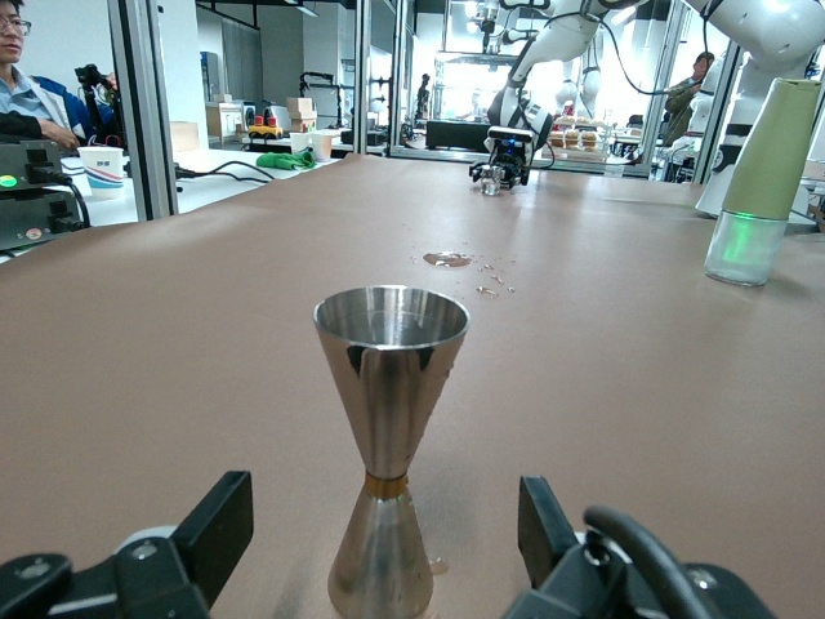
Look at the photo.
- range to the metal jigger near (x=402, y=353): 13.4 centimeters
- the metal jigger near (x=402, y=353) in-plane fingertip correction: 0.7 centimeters right, 5.4 centimeters up
